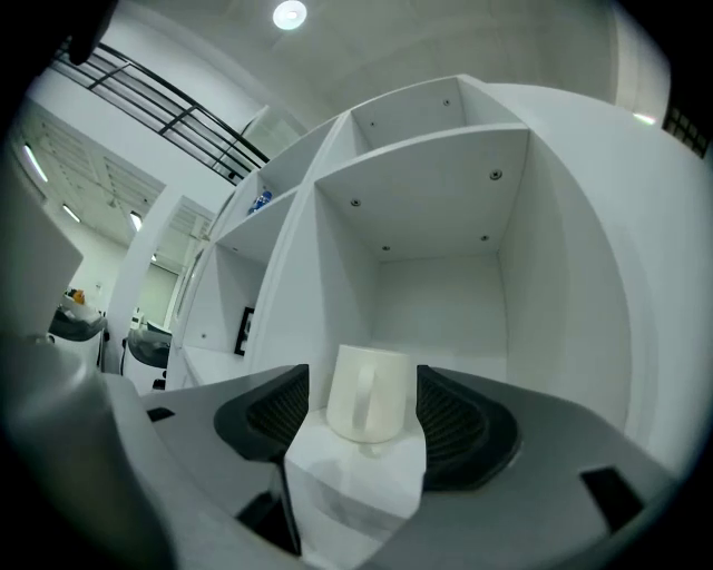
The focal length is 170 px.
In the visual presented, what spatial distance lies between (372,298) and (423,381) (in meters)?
0.26

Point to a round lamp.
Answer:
(290, 16)

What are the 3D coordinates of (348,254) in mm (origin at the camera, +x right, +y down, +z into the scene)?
(-15, -48, 268)

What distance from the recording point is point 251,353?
144 millimetres

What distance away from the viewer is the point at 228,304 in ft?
1.45

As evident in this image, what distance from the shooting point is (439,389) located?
0.07 meters

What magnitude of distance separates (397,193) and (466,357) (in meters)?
0.28

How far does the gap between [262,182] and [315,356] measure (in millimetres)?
660

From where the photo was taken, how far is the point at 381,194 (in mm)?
211

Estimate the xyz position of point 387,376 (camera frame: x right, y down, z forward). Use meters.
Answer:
(0.027, 0.084, 0.140)

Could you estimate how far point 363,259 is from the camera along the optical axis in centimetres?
31.3

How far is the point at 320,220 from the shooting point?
21.4 centimetres

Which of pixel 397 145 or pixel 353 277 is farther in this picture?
pixel 353 277

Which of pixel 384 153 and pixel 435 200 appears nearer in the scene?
pixel 384 153

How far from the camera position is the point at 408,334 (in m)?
0.31

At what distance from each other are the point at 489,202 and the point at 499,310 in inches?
7.20

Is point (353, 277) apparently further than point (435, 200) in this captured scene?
Yes

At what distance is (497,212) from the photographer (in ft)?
0.62
